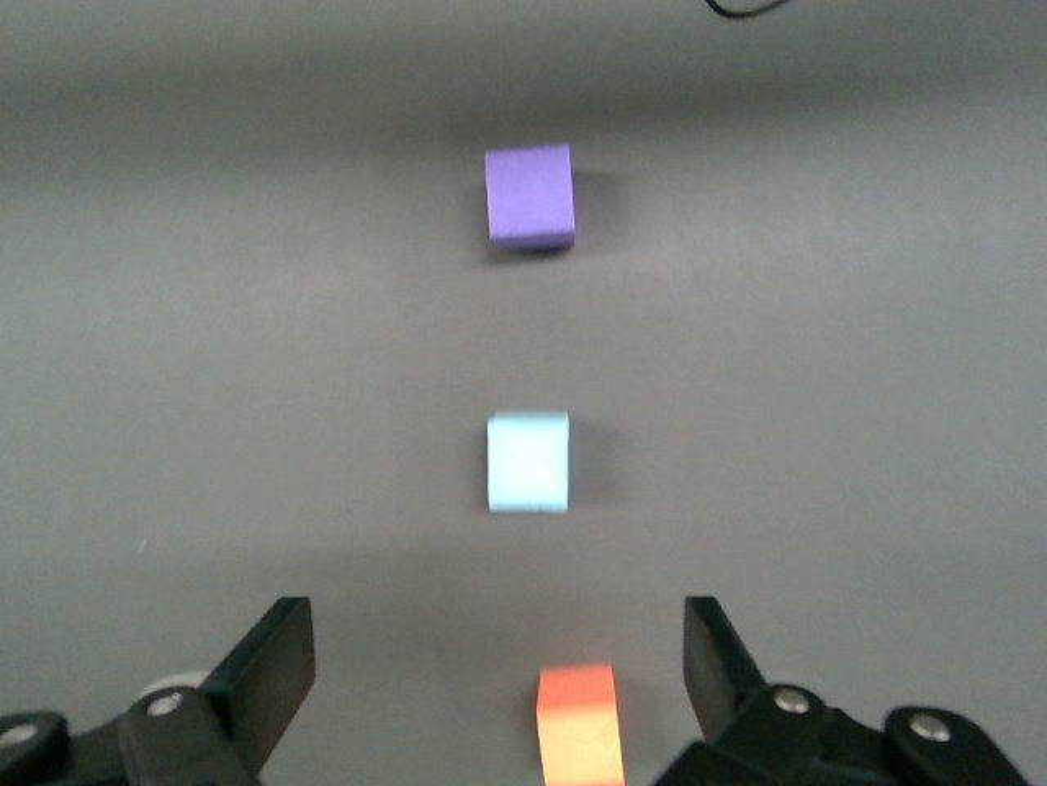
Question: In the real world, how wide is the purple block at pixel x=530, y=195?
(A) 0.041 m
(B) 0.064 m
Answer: (B)

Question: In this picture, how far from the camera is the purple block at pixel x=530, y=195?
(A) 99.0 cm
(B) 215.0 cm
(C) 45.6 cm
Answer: (C)

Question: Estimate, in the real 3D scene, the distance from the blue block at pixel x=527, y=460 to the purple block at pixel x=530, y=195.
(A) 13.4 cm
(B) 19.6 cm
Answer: (B)

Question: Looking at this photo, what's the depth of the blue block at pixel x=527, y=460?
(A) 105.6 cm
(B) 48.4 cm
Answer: (B)

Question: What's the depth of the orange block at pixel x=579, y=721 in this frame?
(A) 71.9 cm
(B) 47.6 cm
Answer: (B)

